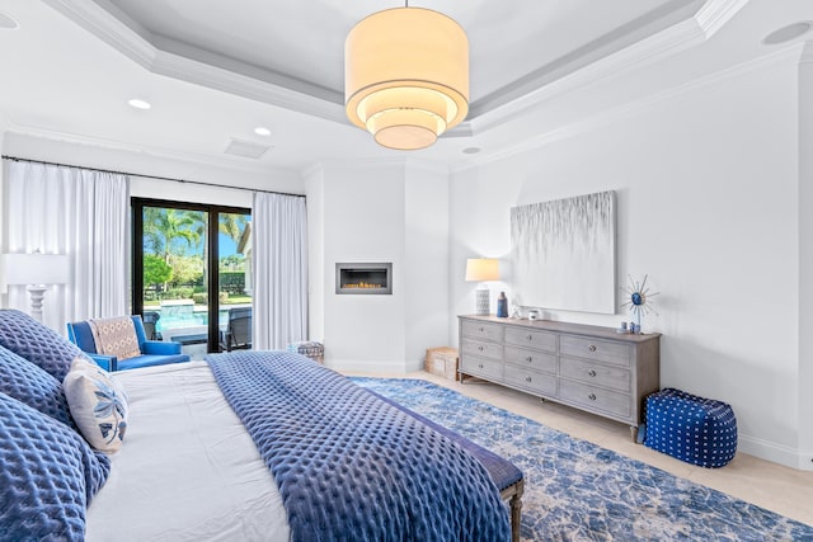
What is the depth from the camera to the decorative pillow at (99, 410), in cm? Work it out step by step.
Opposite edges: (74, 358), (119, 449)
True size across the line of sight ≈ 35.0 cm
Apparent size = sqrt((119 - 74)^2 + (449 - 358)^2) = 102 px
Focal length ≈ 390 px
Distance = focal length * true size / apparent size = 390 * 35.0 / 102 = 133.8 cm
